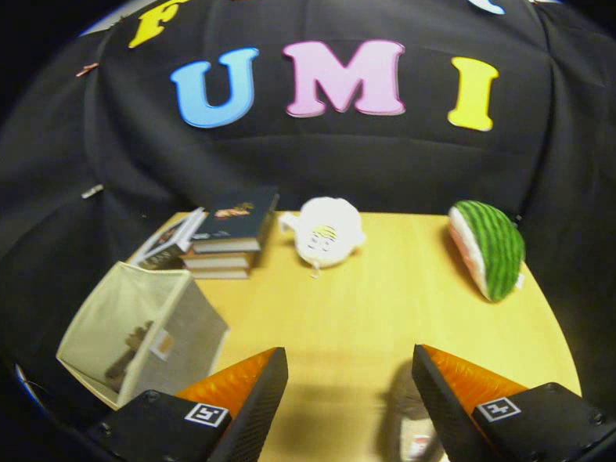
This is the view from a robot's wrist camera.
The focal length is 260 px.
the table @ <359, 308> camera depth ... 17.9 inches
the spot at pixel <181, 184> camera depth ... 36.4 inches
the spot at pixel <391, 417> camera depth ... 10.0 inches
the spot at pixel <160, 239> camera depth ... 26.3 inches
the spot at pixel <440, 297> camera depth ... 17.6 inches
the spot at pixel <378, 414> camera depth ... 10.3 inches
